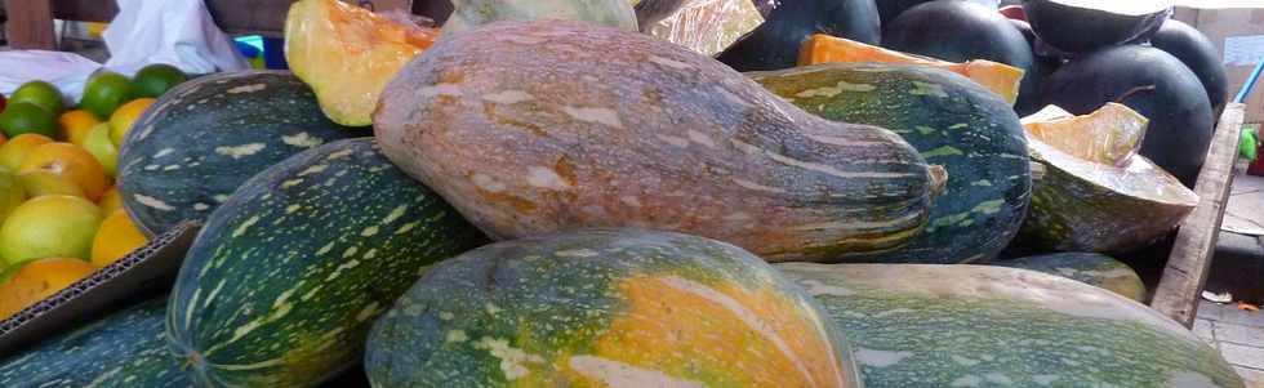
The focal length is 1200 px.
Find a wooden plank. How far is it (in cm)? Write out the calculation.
Pixel: (1200, 224)
Edge pixels: (1171, 317), (1238, 103)
Size in pixels = √((1238 − 1171)² + (317 − 103)²) = 224 px
Actual size ≈ 19.0 cm
Depth = focal length × actual size / size in pixels = 1200 × 19.0 / 224 = 101.8 cm
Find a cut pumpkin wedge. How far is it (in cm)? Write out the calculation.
Pixel: (878, 54)
Edge pixels: (804, 44), (1020, 80)
Size in pixels = √((1020 − 804)² + (80 − 44)²) = 219 px
Actual size ≈ 18.4 cm
Depth = focal length × actual size / size in pixels = 1200 × 18.4 / 219 = 100.8 cm
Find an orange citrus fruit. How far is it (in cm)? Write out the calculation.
Pixel: (65, 168)
Edge pixels: (22, 160), (107, 178)
Size in pixels = √((107 − 22)² + (178 − 160)²) = 87 px
Actual size ≈ 7.8 cm
Depth = focal length × actual size / size in pixels = 1200 × 7.8 / 87 = 107.6 cm
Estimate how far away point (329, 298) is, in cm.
64.0
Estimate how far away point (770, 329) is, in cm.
55.8
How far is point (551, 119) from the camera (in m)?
0.634
